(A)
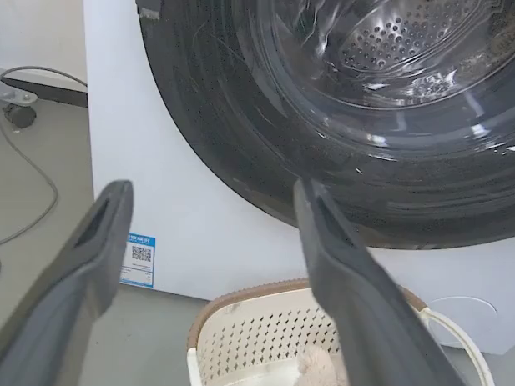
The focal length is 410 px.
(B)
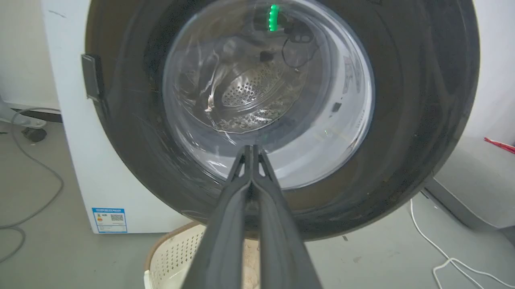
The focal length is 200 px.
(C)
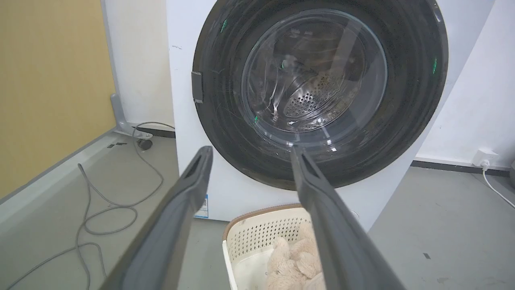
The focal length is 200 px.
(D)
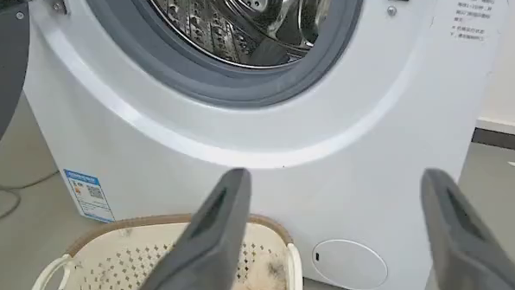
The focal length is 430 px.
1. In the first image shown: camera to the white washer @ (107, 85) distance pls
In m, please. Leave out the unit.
0.396
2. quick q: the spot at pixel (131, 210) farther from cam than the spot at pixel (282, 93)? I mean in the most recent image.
yes
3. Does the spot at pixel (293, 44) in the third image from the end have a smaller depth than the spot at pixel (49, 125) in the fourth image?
yes
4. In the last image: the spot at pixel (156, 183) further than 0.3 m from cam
yes
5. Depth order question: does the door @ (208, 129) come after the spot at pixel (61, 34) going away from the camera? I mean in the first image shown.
no
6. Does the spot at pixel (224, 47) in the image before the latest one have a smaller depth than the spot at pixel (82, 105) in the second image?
no
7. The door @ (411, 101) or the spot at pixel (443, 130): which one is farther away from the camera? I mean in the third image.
spot at pixel (443, 130)
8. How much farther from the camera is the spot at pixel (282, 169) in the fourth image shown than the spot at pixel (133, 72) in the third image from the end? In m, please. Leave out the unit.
0.272
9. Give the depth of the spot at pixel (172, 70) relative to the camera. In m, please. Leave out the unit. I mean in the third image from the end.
0.312
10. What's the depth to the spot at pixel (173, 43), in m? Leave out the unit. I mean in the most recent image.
0.605
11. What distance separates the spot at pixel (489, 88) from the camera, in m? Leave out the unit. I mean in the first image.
0.420
